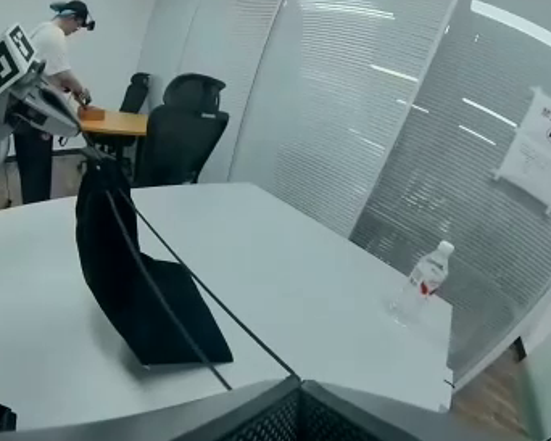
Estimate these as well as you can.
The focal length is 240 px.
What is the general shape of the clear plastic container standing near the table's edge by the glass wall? Cylindrical with a narrow neck
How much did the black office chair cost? The photo can't show what the chair cost, so I can't tell.
Estimate the camera's range to the bottle @ column 432, row 272. Report lengths in cm. Roughly is fine. Tell me briefly. It's roughly 44 centimetres from the lens.
Point column 430, row 248 vs point column 207, row 195, which is nearer the lens? Tell me briefly. Point column 207, row 195 is closer to the camera.
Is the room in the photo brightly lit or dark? Brightly lit
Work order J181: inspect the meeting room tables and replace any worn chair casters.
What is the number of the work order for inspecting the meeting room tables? The work order number is J181.
